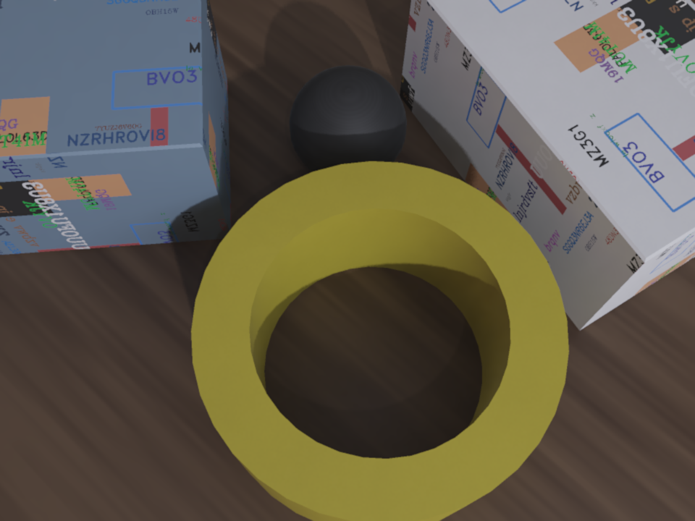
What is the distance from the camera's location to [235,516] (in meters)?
0.249

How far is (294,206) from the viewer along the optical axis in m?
0.238

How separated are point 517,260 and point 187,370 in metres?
0.119

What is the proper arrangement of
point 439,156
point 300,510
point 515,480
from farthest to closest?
point 439,156
point 515,480
point 300,510

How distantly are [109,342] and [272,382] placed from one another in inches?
2.34

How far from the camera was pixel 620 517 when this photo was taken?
0.249 metres

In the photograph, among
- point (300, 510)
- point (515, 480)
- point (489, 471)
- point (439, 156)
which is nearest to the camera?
point (489, 471)

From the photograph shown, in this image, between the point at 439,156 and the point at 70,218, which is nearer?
the point at 70,218

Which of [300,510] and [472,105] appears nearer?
[300,510]

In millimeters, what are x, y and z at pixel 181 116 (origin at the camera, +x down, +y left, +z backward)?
(-43, 49, -228)

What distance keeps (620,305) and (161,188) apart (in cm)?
16.6

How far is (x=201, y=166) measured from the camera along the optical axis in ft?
0.773

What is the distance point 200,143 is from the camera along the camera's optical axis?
0.739 ft

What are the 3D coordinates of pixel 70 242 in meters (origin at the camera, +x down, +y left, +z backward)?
(-0.006, 0.100, -0.278)

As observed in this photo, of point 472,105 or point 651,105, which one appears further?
point 472,105

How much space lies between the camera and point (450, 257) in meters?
0.251

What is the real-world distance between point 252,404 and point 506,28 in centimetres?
14.1

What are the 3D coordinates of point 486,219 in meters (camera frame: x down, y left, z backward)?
(-0.013, -0.043, -0.237)

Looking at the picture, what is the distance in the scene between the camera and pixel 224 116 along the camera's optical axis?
0.950ft

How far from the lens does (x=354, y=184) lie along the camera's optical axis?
0.241 meters

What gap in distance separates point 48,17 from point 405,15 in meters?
0.149

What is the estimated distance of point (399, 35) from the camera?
1.060 feet
